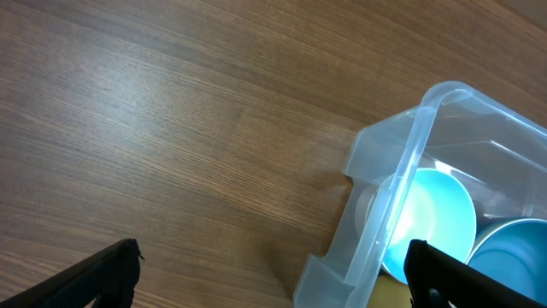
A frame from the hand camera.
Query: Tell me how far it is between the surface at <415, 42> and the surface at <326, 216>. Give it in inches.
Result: About 9.9 inches.
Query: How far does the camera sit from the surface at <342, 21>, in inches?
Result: About 13.3 inches.
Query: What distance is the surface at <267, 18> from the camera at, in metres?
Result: About 0.320 metres.
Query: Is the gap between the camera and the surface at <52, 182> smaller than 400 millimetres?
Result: Yes.
